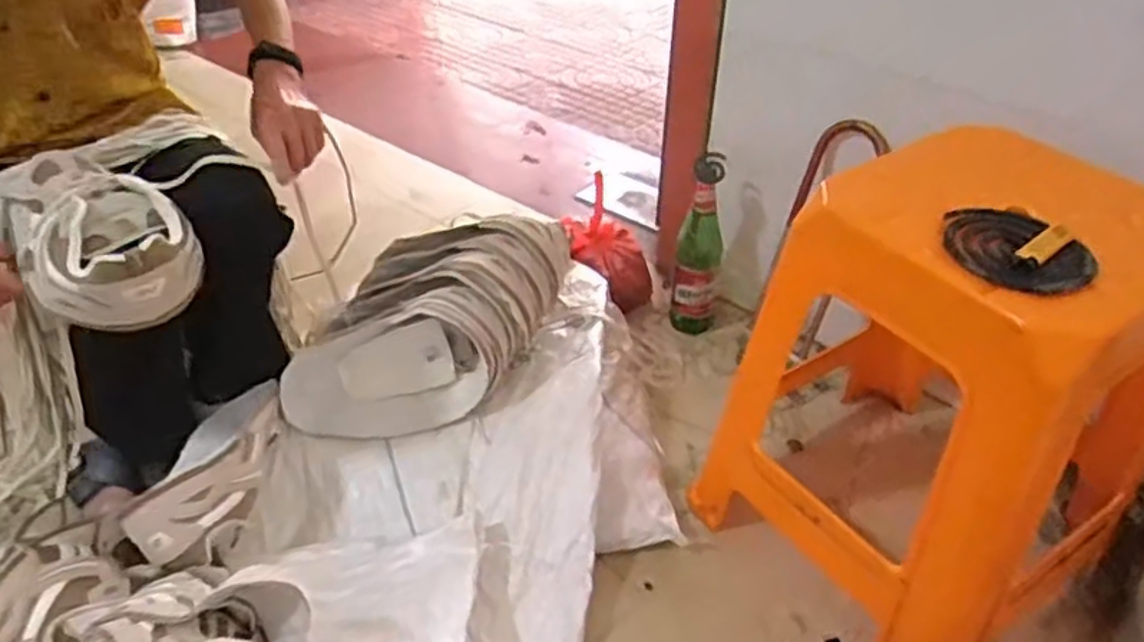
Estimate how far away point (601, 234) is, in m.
1.326
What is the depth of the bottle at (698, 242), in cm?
128.0
